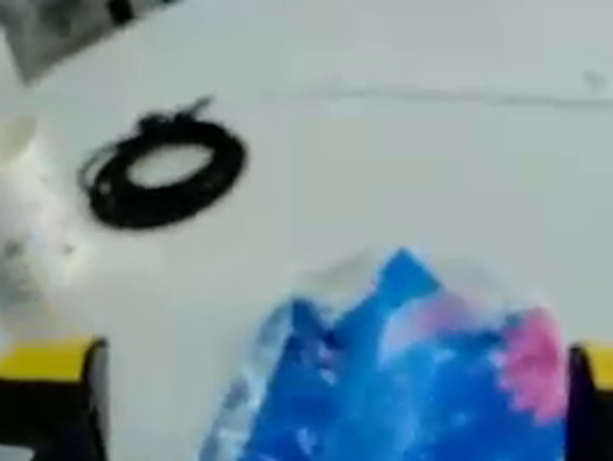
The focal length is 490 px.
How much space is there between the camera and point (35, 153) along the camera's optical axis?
0.20 meters

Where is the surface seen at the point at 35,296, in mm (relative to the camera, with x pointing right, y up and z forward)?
(-145, -42, 235)

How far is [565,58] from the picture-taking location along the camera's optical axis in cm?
32.0

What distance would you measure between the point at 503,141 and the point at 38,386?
9.89 inches

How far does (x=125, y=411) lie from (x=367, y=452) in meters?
0.10

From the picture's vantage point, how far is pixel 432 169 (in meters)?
0.25

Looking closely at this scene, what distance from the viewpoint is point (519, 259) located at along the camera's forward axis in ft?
0.63

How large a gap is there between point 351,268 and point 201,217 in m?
0.10

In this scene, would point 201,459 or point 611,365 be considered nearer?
point 611,365

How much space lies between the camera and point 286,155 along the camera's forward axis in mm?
299

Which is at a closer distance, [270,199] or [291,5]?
[270,199]

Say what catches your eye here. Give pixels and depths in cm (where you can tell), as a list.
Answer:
- cup (12, 208): 19.7 cm
- thin white strip (492, 93): 30.1 cm
- black cable coil (164, 169)

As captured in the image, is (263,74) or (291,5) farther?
(291,5)

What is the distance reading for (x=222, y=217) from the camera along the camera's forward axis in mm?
262

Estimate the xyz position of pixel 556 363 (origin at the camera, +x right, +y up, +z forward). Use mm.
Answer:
(76, -45, 136)

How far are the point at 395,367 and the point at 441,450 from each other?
0.03 meters

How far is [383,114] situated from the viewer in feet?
1.03

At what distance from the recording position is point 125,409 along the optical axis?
0.574 feet
